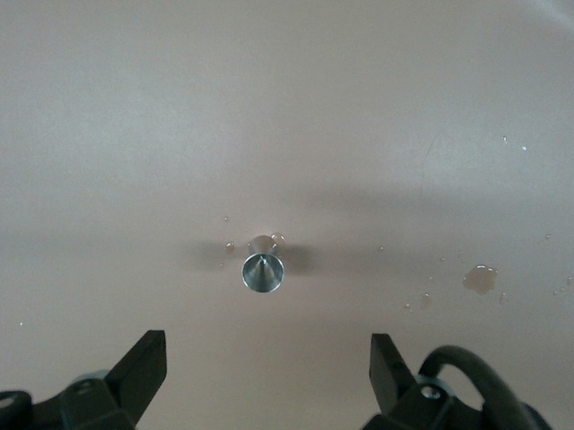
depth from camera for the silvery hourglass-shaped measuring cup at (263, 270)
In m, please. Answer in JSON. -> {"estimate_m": 0.400}
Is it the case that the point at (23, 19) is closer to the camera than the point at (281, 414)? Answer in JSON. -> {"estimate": true}
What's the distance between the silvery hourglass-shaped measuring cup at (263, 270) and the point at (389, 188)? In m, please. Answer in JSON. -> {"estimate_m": 0.233}
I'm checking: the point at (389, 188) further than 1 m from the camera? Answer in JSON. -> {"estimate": false}
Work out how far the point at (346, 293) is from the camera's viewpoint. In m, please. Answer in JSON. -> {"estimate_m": 0.530}
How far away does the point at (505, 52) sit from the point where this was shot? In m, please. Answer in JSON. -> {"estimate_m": 0.490}
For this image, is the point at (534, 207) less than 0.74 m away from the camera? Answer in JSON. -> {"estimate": true}
